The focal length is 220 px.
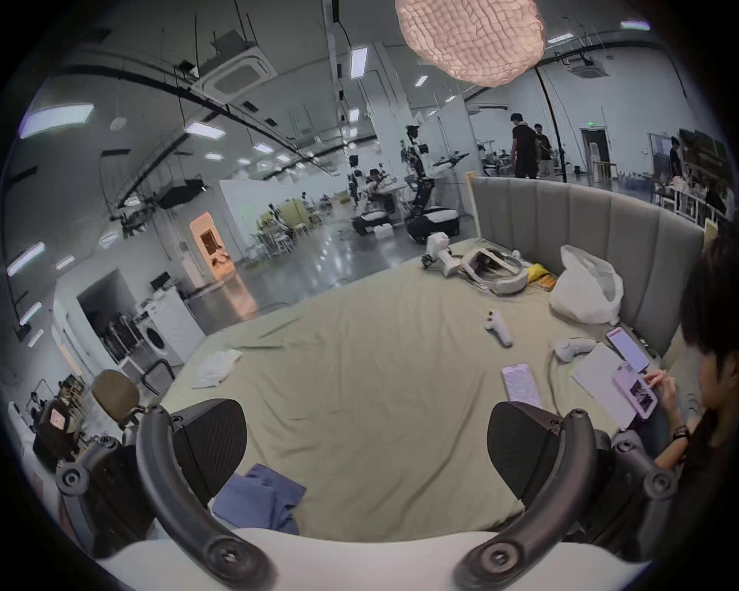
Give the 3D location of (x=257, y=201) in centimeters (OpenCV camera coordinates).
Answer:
(-376.3, -315.3, 628.0)

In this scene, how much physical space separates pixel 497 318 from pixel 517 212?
526mm

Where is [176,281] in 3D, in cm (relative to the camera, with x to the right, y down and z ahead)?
(-646.5, -48.4, 545.4)

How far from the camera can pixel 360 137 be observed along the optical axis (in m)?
6.277

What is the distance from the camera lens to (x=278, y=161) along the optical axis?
614.4 cm

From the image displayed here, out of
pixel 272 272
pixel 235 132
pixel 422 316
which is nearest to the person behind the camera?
pixel 422 316

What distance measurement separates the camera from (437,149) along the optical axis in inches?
124.22

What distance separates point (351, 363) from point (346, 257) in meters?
2.913

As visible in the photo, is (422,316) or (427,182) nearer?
(422,316)

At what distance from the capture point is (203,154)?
4.949 metres

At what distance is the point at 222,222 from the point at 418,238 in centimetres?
659.3

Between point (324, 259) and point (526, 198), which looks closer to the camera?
point (526, 198)

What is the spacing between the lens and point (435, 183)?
12.912ft

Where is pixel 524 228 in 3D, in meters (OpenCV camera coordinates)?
(0.651, -0.284, 0.743)

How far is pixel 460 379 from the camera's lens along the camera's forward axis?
489 millimetres

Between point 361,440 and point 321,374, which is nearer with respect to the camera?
point 361,440

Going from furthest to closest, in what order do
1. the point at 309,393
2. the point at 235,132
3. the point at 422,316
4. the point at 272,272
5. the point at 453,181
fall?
the point at 235,132 → the point at 272,272 → the point at 453,181 → the point at 422,316 → the point at 309,393

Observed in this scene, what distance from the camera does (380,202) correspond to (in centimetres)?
422.5

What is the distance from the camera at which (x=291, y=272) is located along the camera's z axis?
381.6 cm

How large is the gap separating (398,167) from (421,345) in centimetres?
596.9

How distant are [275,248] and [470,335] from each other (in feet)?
20.666

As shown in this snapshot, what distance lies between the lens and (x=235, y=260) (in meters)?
6.490

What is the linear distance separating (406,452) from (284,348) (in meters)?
0.649
